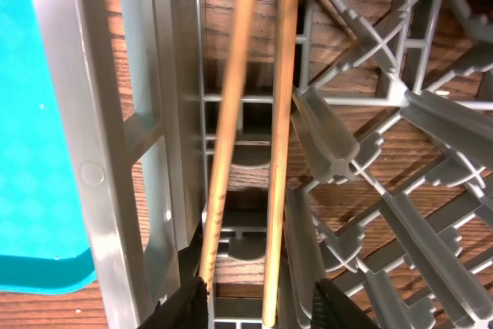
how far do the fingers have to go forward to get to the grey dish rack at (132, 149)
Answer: 0.006 m
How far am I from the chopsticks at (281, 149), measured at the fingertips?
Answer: 0.068 m
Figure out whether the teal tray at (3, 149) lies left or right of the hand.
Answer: Left
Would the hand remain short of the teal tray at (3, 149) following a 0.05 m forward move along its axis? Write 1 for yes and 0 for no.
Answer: 1
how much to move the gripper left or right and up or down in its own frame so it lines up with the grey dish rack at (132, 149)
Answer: 0.032 m left; 0.043 m up
